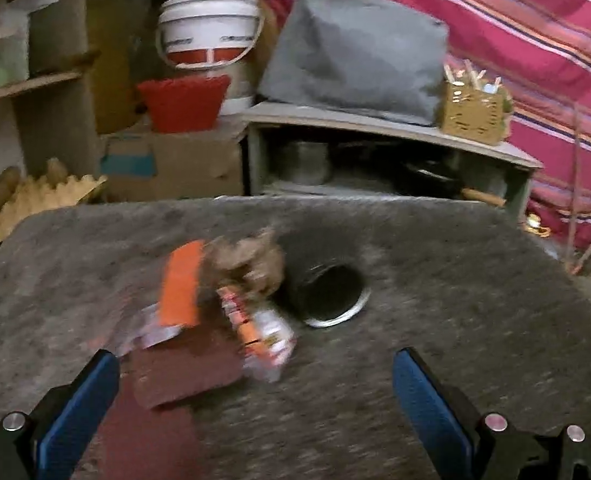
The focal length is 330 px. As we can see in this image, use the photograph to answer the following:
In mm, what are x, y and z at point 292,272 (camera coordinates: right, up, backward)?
(-2, -23, -244)

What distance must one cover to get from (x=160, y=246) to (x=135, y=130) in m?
0.54

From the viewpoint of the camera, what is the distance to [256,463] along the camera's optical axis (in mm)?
155

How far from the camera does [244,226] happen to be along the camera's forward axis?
36.1cm

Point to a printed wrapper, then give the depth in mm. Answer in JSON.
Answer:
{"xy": [265, 342], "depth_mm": 200}

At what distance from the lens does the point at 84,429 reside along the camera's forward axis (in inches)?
2.64

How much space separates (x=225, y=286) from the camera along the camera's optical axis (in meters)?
0.23

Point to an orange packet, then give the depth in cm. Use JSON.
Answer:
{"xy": [181, 288], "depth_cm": 18.5}

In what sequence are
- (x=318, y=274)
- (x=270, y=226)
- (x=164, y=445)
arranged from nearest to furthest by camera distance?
(x=164, y=445) < (x=318, y=274) < (x=270, y=226)

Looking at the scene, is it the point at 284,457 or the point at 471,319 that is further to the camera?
the point at 471,319

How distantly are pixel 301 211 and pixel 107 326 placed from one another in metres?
0.25

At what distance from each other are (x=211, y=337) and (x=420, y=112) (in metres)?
0.77

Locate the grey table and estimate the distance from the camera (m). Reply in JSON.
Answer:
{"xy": [506, 334], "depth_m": 0.247}

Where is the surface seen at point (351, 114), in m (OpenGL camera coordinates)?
(0.147, 0.318, -0.805)

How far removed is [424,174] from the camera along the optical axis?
79.1 cm

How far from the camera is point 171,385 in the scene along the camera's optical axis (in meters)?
0.16

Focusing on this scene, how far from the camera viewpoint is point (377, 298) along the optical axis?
285 mm

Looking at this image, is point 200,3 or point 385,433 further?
point 200,3

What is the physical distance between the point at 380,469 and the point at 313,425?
0.05 m

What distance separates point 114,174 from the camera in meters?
0.69

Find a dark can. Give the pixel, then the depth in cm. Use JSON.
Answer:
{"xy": [327, 294], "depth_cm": 24.4}
